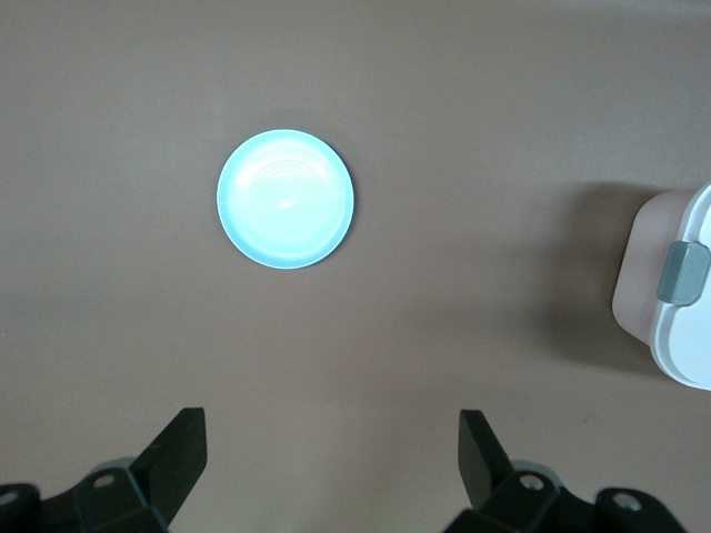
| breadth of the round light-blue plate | 185 mm |
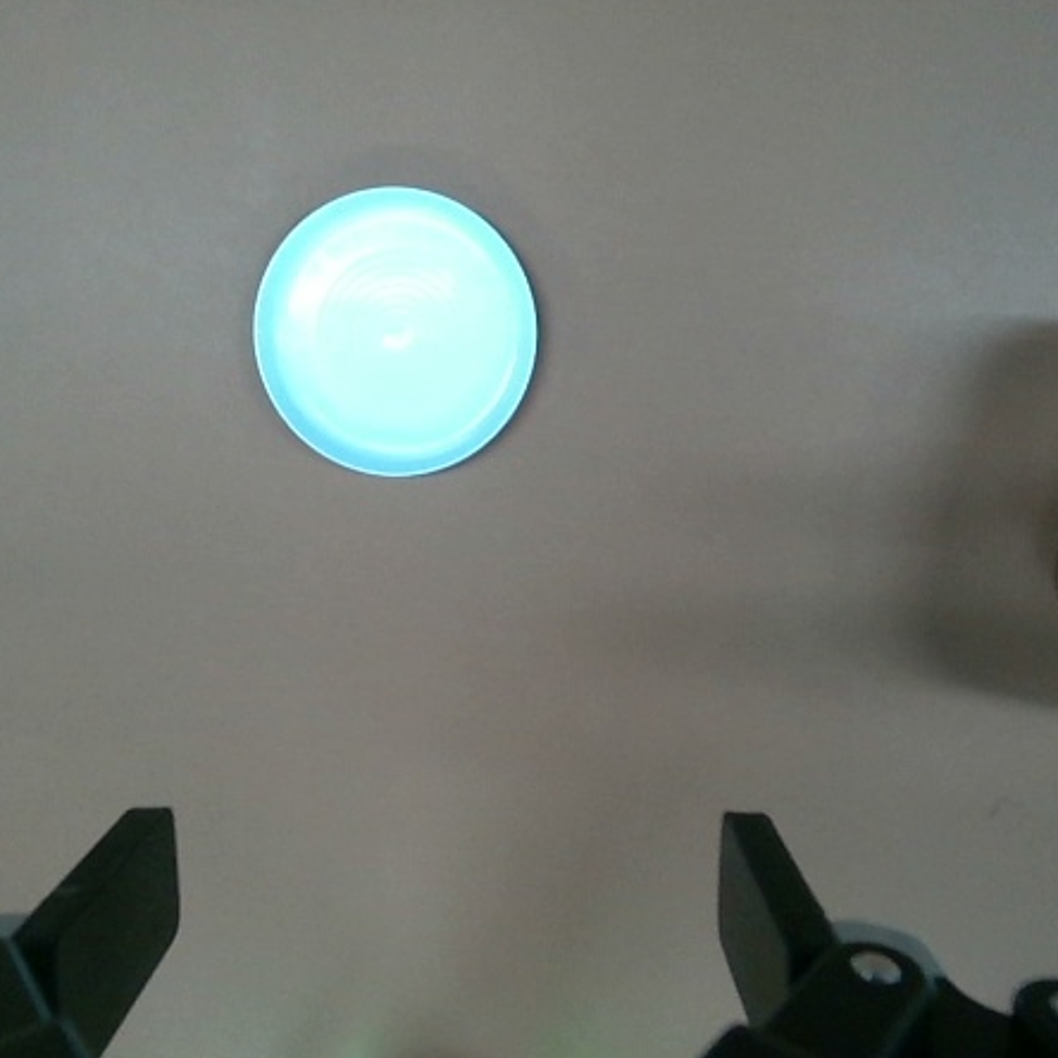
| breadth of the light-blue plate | 186 mm |
